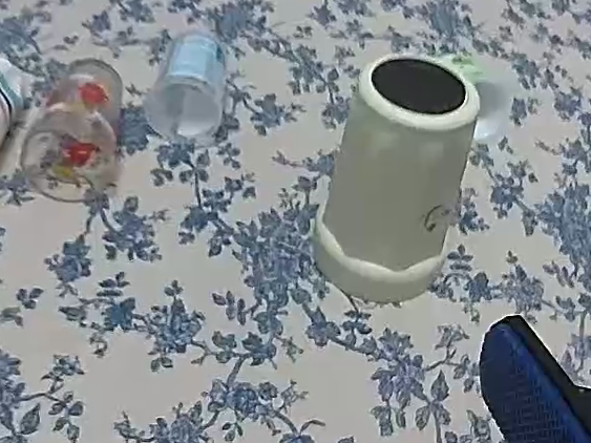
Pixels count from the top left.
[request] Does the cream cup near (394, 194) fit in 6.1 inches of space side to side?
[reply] Yes
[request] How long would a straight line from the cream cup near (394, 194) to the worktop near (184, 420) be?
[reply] Roughly 16.8 centimeters
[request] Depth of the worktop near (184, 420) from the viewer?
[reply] Roughly 32.9 centimeters
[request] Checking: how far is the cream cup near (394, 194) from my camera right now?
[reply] Roughly 34.3 centimeters
